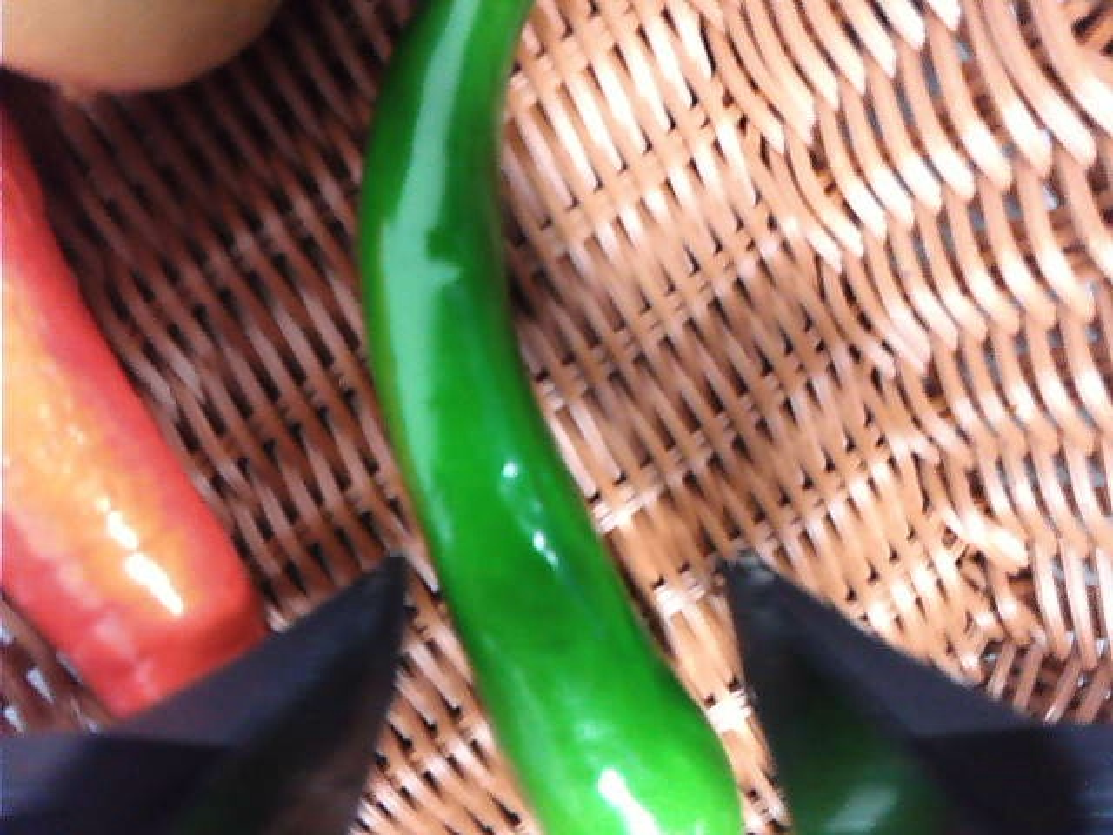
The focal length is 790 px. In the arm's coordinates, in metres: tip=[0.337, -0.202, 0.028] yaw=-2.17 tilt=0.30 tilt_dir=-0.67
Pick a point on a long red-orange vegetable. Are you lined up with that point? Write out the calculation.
Long red-orange vegetable: pixel (87, 486)
Spot straight below the gripper: (569, 578)
Offset right in the picture ≈ -0.064 m
Offset up in the picture ≈ 0.021 m
Picture right, in the arm's axes = (cos(yaw), sin(yaw)) = (cos(-2.17), sin(-2.17)) = (-0.564, -0.826)
Picture up, in the arm's axes = (-sin(yaw), cos(yaw)) = (0.826, -0.564)
Move = offset right × picture right + offset up × picture up = -0.064 × (-0.564, -0.826) + 0.021 × (0.826, -0.564) = (0.053, 0.041) m
Goal = tip + move = (0.337, -0.202) + (0.053, 0.041) = (0.390, -0.161) m
Length of the move = √(0.053² + 0.041²) = 0.067 m
Lined up (within 0.02 m)? 0.067 ≥ 0.02, so no
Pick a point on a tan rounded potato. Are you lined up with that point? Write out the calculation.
Tan rounded potato: pixel (120, 28)
Spot straight below the gripper: (569, 578)
Offset right in the picture ≈ -0.051 m
Offset up in the picture ≈ 0.074 m
Picture right, in the arm's axes = (cos(yaw), sin(yaw)) = (cos(-2.17), sin(-2.17)) = (-0.564, -0.826)
Picture up, in the arm's axes = (-sin(yaw), cos(yaw)) = (0.826, -0.564)
Move = offset right × picture right + offset up × picture up = -0.051 × (-0.564, -0.826) + 0.074 × (0.826, -0.564) = (0.090, 0.000) m
Goal = tip + move = (0.337, -0.202) + (0.090, 0.000) = (0.427, -0.202) m
Length of the move = √(0.090² + 0.000²) = 0.090 m
Lined up (within 0.02 m)? 0.090 ≥ 0.02, so no
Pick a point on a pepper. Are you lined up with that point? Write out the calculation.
Pepper: pixel (479, 434)
Spot straight below the gripper: (569, 578)
Offset right in the picture ≈ -0.013 m
Offset up in the picture ≈ 0.026 m
Picture right, in the arm's axes = (cos(yaw), sin(yaw)) = (cos(-2.17), sin(-2.17)) = (-0.564, -0.826)
Picture up, in the arm's axes = (-sin(yaw), cos(yaw)) = (0.826, -0.564)
Move = offset right × picture right + offset up × picture up = -0.013 × (-0.564, -0.826) + 0.026 × (0.826, -0.564) = (0.029, -0.004) m
Goal = tip + move = (0.337, -0.202) + (0.029, -0.004) = (0.366, -0.206) m
Length of the move = √(0.029² + (-0.004)²) = 0.029 m
Lined up (within 0.02 m)? 0.029 ≥ 0.02, so no
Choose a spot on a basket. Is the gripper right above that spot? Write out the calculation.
Basket: pixel (835, 315)
Spot straight below the gripper: (569, 578)
Offset right in the picture ≈ 0.045 m
Offset up in the picture ≈ 0.044 m
Picture right, in the arm's axes = (cos(yaw), sin(yaw)) = (cos(-2.17), sin(-2.17)) = (-0.564, -0.826)
Picture up, in the arm's axes = (-sin(yaw), cos(yaw)) = (0.826, -0.564)
Move = offset right × picture right + offset up × picture up = 0.045 × (-0.564, -0.826) + 0.044 × (0.826, -0.564) = (0.011, -0.062) m
Goal = tip + move = (0.337, -0.202) + (0.011, -0.062) = (0.348, -0.264) m
Length of the move = √(0.011² + (-0.062)²) = 0.063 m
Lined up (within 0.02 m)? 0.063 ≥ 0.02, so no
